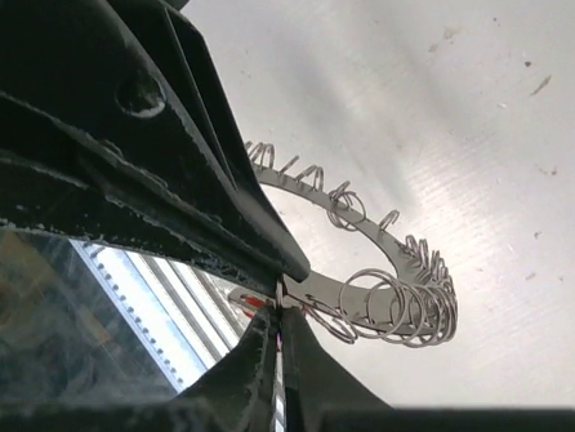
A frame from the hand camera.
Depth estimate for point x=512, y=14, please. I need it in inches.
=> 13 inches
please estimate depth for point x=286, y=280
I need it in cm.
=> 15 centimeters
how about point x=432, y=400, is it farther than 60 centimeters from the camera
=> no
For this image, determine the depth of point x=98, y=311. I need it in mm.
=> 430 millimeters
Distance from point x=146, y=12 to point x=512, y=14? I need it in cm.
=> 28 centimeters
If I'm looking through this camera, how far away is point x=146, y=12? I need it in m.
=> 0.12 meters
